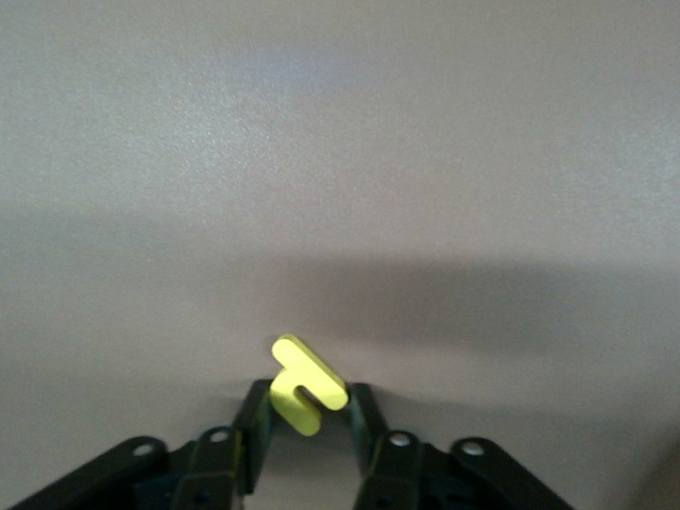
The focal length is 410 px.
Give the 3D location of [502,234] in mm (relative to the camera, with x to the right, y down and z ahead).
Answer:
(57, -8, 148)

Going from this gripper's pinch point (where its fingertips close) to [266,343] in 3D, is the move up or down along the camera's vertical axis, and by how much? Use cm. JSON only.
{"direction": "up", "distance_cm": 2.7}

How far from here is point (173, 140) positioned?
14.9 centimetres

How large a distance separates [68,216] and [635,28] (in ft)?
0.70

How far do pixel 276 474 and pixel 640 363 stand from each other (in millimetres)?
143

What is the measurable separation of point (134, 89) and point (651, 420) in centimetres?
22.6

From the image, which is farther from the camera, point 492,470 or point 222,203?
point 222,203

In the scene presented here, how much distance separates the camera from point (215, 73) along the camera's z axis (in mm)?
146

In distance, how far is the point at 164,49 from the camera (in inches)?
5.76

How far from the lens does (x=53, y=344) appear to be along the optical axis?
0.16 m

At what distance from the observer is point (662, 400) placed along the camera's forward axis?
0.15 metres

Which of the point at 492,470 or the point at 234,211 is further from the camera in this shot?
the point at 234,211

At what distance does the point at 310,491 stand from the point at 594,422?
11.1 centimetres

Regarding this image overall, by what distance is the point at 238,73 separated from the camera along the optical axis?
146 mm

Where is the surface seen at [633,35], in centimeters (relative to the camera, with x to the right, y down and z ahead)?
(9.9, -7.5, 13.9)

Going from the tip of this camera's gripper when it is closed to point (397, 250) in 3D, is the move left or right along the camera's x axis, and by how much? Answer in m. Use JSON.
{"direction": "right", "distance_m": 0.031}

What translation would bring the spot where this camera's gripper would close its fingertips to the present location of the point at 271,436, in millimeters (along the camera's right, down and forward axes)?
(-17, 10, -5)

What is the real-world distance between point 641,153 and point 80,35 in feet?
0.67

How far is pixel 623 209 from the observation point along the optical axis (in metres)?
0.14

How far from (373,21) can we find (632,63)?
9.0cm

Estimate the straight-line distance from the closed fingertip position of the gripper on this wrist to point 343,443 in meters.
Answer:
0.02

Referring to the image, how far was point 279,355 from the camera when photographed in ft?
0.49

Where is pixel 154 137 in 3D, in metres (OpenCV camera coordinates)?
(-0.069, -0.044, 0.149)

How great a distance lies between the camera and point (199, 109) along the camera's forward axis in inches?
5.82
